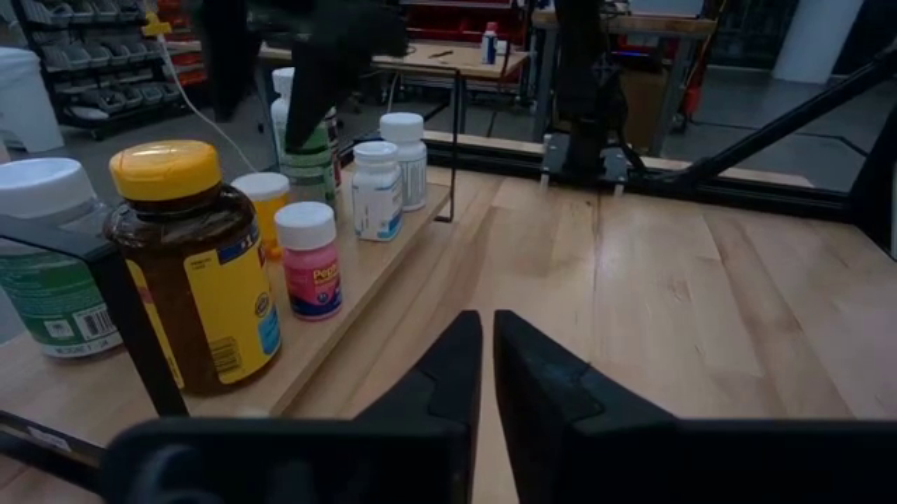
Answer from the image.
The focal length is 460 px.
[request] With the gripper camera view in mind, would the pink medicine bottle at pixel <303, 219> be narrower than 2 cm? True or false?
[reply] False.
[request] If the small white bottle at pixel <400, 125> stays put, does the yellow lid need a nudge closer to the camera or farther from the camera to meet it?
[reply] Farther.
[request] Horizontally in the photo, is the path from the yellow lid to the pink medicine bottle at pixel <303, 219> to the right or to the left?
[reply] Right.
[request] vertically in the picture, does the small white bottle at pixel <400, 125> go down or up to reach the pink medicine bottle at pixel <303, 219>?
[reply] Down.
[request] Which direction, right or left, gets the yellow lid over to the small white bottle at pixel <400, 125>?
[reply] Right.
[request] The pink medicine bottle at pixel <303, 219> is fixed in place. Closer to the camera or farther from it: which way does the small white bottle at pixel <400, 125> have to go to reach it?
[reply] Closer.
